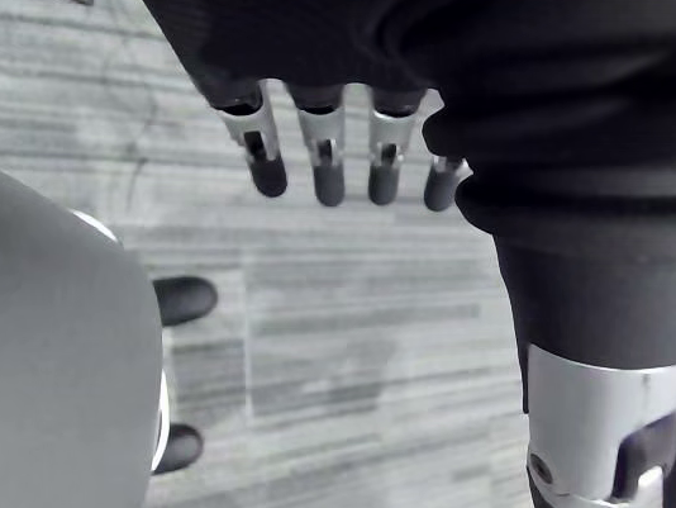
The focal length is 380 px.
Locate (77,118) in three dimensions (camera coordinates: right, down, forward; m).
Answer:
(-0.349, -0.181, 0.550)

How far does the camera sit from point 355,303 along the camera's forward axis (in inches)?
25.25

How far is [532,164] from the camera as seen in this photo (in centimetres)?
6.5

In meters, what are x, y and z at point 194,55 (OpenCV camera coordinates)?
(-0.034, -0.047, 0.097)

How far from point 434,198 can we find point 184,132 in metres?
0.51

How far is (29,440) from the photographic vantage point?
0.470ft

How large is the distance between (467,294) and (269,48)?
0.69 m

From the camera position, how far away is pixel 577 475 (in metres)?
0.09

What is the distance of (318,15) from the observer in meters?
0.07

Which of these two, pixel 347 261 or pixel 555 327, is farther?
pixel 347 261

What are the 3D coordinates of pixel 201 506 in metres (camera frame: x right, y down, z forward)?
(-0.197, 0.365, 0.544)

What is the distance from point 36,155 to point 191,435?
16.81 inches

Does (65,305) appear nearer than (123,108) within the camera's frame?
Yes

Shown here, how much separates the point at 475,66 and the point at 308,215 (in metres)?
0.57

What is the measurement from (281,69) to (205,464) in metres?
0.60

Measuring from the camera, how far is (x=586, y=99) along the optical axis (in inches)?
2.22

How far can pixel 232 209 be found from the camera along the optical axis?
0.59 metres

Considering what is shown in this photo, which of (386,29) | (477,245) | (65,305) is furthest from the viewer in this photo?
(477,245)

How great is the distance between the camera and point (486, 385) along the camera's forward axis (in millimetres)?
708

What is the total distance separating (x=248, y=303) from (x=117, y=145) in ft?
0.93

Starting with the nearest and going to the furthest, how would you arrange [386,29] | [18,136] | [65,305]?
[386,29]
[65,305]
[18,136]

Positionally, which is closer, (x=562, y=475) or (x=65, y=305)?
(x=562, y=475)

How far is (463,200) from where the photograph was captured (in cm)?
8.1
